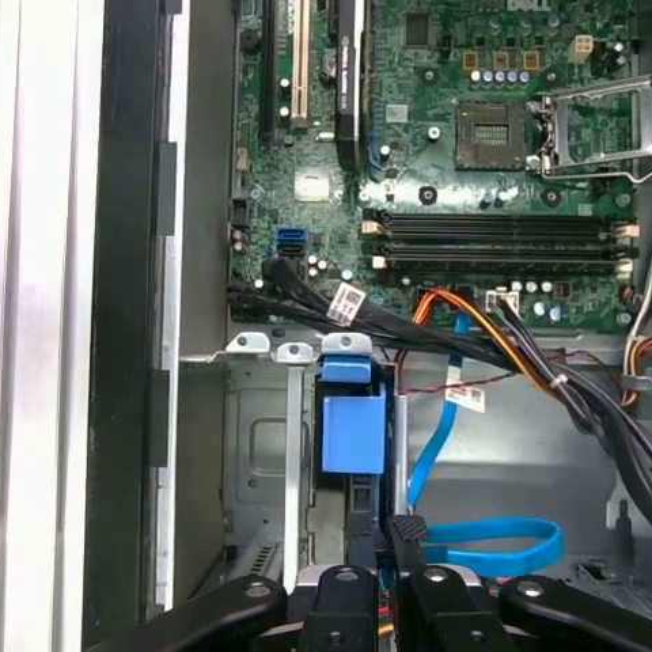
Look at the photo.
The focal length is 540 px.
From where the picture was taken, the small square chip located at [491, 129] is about 33 centimetres away.
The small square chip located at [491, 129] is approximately 4 centimetres in width.
